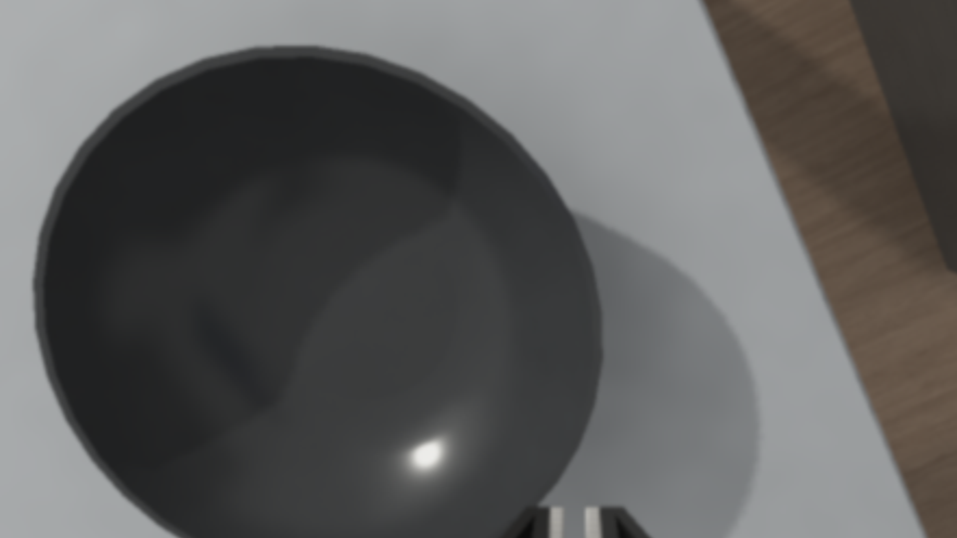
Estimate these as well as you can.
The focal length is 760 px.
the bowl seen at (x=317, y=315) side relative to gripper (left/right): left
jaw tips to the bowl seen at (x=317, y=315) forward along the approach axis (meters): 0.149
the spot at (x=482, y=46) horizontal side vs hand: left
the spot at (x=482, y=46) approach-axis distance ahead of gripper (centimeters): 14.9
